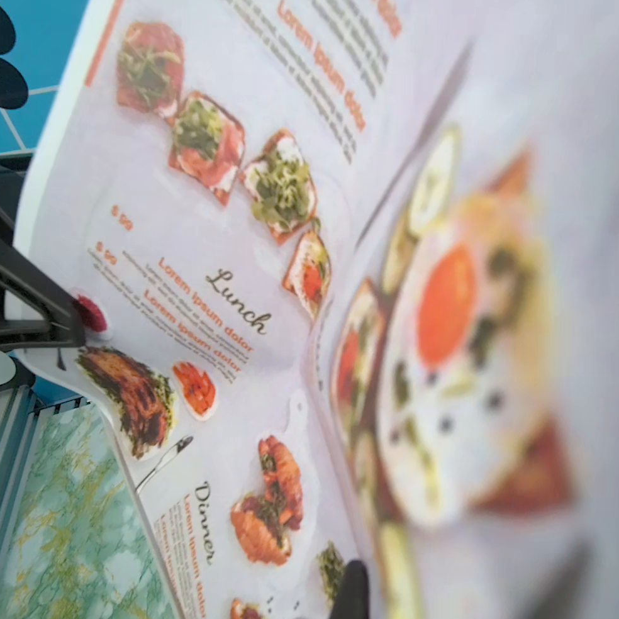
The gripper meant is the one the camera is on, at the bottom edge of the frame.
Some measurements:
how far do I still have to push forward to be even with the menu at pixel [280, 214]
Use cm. 9.0 cm
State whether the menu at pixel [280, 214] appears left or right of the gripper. left
